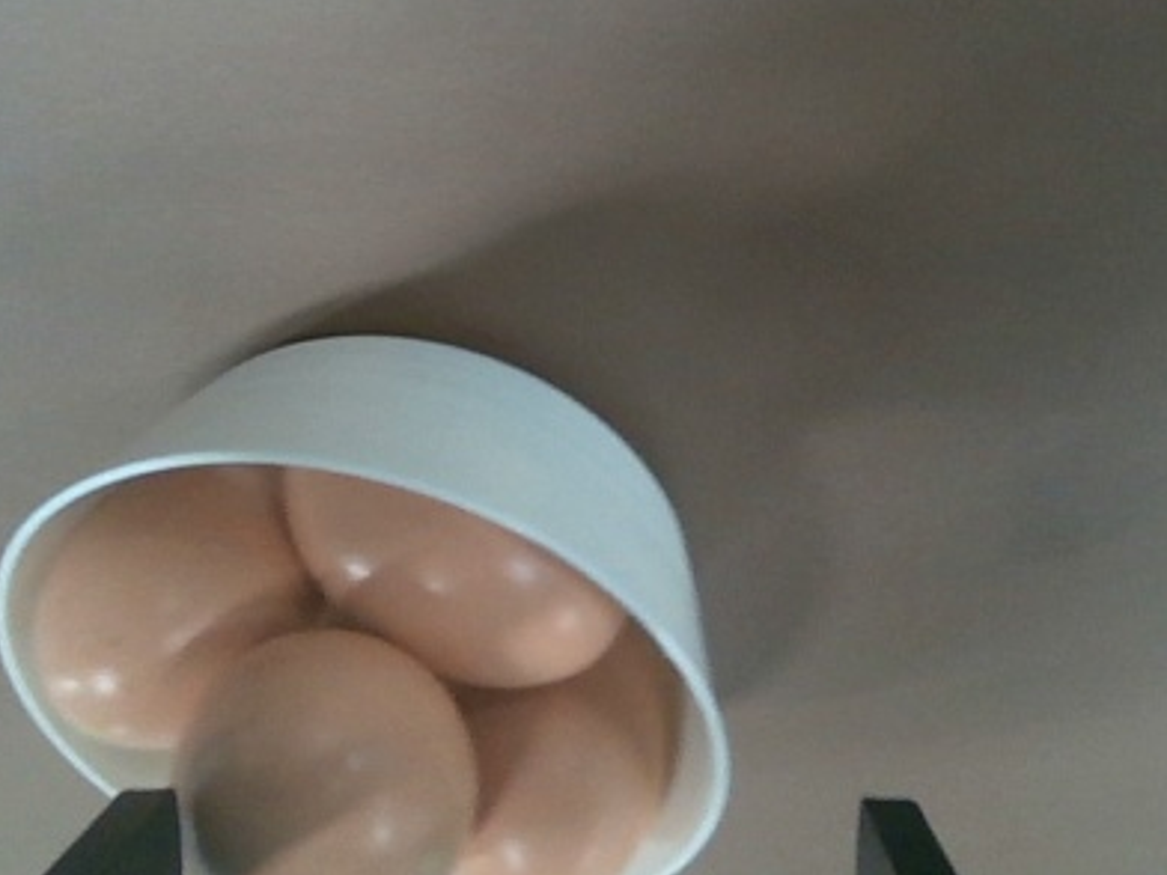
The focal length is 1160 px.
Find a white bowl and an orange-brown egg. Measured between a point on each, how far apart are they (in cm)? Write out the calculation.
White bowl: at (451, 424), depth ≈ 16.3 cm
Orange-brown egg: at (323, 760), depth ≈ 15.1 cm
Offset across the image ≈ 4.7 cm
Depth offset = 16.3 - 15.1 = 1.2 cm
Distance = sqrt(offset across the image^2 + depth offset^2) = sqrt(4.7^2 + 1.2^2) = 4.9 cm
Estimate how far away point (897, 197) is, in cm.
16.4
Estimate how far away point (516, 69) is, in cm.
16.1
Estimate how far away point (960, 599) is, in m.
0.212
